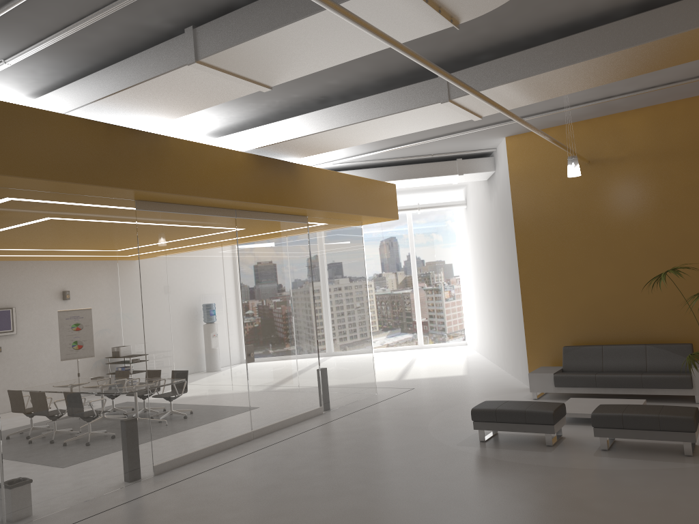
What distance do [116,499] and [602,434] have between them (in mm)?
5250

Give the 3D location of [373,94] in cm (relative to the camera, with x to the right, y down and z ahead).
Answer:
(31, -218, 789)

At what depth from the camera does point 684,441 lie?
616 cm

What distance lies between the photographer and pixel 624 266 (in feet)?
32.3

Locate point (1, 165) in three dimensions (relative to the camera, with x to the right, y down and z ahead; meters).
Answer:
(-3.16, -0.88, 5.50)

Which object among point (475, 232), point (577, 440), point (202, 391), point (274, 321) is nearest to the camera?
point (577, 440)

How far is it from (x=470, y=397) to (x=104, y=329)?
6155mm

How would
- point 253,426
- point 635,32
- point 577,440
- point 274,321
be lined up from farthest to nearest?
point 274,321
point 253,426
point 577,440
point 635,32

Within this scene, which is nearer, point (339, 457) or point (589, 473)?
point (589, 473)

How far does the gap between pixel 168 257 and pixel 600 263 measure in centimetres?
688

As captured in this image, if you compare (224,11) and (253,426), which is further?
(253,426)

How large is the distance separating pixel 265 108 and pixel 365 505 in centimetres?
513

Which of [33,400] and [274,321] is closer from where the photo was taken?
[33,400]

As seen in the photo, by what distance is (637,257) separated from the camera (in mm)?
9744

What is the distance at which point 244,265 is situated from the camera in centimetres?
878

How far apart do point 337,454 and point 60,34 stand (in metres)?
5.39

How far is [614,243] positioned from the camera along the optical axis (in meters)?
9.93

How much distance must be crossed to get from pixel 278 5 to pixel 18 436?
185 inches

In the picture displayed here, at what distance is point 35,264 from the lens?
6.18 m

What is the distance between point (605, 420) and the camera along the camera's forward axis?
6.55m

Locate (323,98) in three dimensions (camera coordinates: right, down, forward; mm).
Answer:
(-343, -2131, 7890)

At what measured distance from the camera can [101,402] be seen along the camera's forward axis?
21.8 feet

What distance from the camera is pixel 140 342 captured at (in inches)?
282
